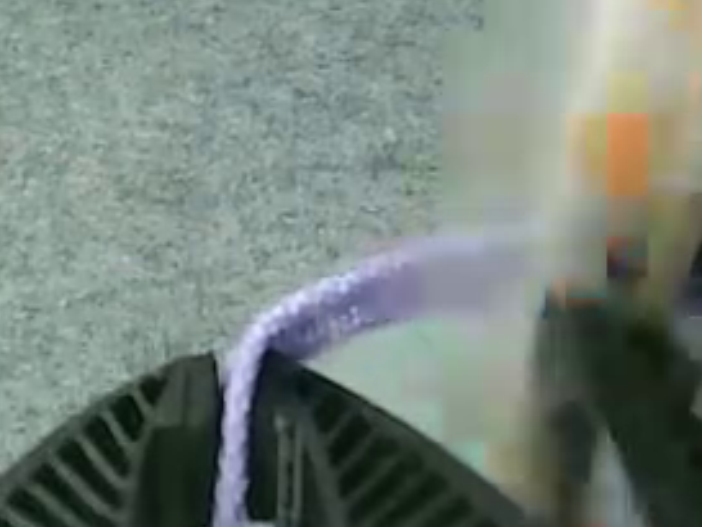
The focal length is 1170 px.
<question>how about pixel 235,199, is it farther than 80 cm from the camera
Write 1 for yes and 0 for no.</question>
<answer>0</answer>
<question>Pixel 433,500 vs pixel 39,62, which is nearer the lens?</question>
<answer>pixel 433,500</answer>
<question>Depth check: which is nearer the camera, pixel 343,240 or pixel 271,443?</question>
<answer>pixel 271,443</answer>
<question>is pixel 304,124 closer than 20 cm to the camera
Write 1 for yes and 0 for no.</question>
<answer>0</answer>
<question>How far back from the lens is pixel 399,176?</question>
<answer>38.5 cm</answer>
